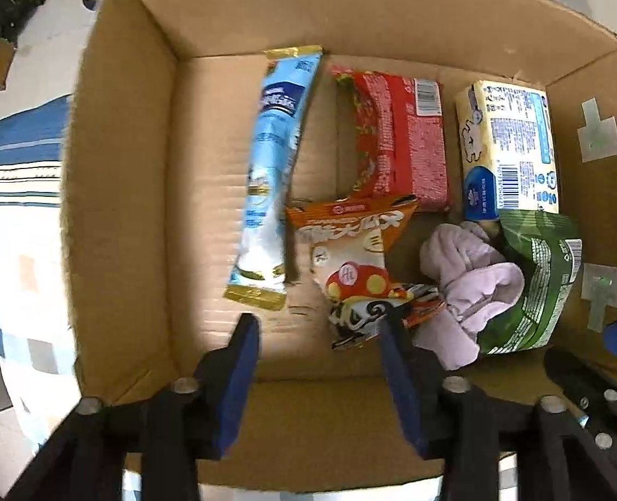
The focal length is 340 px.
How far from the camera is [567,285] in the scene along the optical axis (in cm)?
16.9

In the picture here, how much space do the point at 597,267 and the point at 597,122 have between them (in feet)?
0.374

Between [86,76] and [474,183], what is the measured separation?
0.231 metres

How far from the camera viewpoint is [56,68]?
80.6 cm

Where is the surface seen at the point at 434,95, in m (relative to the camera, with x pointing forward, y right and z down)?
(0.196, 0.084, -0.103)

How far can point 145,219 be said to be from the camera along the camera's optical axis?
0.612 feet

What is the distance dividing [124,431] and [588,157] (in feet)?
1.041

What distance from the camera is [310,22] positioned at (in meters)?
0.173

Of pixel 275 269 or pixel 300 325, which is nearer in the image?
pixel 275 269

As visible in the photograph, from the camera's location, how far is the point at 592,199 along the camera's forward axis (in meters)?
0.192

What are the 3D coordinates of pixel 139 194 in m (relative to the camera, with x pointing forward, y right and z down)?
(0.177, -0.099, -0.031)

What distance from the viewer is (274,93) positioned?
0.191 m

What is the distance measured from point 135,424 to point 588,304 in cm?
29.6

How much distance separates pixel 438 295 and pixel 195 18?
0.737 feet

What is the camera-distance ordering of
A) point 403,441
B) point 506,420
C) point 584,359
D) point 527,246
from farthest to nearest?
point 584,359 > point 527,246 > point 403,441 > point 506,420

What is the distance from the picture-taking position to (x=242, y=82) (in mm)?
211

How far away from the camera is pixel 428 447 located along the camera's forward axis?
0.203ft

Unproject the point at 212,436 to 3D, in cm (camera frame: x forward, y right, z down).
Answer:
(6.7, -2.2, 4.3)

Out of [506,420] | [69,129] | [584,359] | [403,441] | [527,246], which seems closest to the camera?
[506,420]

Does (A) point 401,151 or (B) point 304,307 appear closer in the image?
(A) point 401,151

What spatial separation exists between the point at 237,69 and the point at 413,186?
0.146m

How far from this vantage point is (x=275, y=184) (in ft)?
0.629
